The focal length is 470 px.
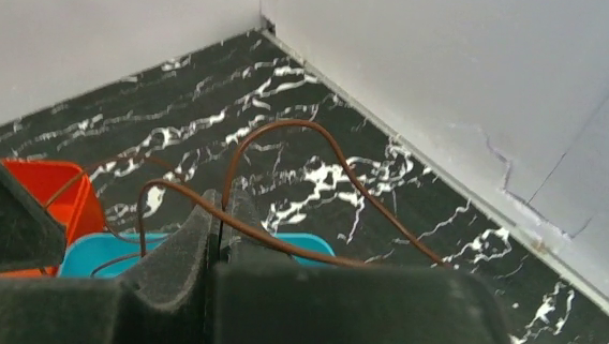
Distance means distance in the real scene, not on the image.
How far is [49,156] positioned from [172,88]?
0.150 meters

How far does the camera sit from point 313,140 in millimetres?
469

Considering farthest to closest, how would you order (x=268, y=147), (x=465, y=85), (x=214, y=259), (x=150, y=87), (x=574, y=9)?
(x=150, y=87), (x=268, y=147), (x=465, y=85), (x=574, y=9), (x=214, y=259)

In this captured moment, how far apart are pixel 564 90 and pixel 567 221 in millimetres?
112

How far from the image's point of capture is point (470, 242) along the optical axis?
1.339 ft

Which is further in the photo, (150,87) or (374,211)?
(150,87)

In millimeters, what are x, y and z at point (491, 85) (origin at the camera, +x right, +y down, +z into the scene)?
(155, -73, 405)

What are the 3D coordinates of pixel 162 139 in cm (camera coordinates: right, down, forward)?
(-14.2, -3.2, 45.2)

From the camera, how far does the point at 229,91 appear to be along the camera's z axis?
0.509 meters

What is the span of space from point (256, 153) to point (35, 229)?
0.932ft

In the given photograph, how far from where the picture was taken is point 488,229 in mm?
419

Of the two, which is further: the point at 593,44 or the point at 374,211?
the point at 374,211

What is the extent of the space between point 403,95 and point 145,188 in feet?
0.888

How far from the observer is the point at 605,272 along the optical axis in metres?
0.395

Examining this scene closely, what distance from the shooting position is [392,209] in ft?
1.386

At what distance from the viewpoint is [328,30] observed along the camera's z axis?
0.530 meters

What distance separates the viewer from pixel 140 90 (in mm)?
498

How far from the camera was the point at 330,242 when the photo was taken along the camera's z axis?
15.49 inches

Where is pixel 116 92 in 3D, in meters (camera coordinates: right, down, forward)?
(-0.209, -0.088, 0.493)

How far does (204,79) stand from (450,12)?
0.874 ft

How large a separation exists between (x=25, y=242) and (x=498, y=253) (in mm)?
354

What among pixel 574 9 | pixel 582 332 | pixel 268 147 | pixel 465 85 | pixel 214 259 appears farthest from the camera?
pixel 268 147

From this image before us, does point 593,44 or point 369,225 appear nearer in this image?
point 593,44
